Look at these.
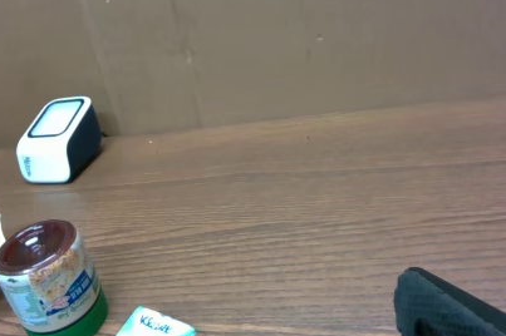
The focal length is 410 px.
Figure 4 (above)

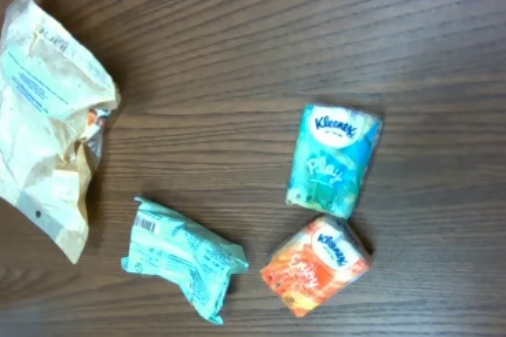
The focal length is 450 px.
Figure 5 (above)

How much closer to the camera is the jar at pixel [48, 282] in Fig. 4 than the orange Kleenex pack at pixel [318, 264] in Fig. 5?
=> 4.7 centimeters
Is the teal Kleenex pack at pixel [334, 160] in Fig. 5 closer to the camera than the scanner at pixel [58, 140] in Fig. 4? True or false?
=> true
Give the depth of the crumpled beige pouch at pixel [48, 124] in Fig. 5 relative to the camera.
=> about 36.7 centimeters
